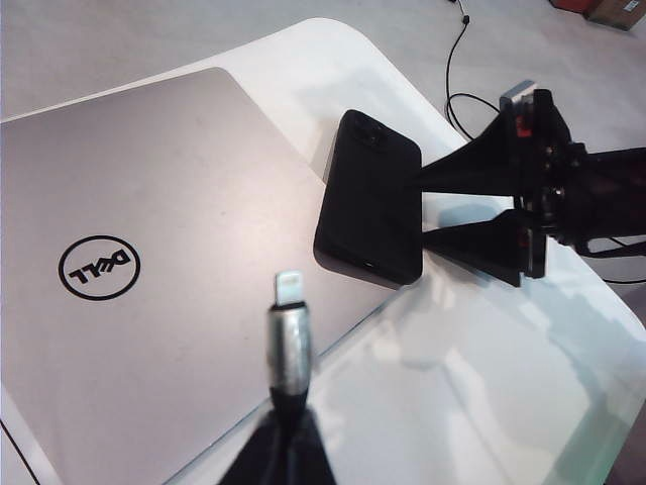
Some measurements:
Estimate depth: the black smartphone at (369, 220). 13.0 inches
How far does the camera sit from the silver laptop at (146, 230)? 10.8 inches
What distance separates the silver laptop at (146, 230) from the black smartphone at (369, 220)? 5.9 inches
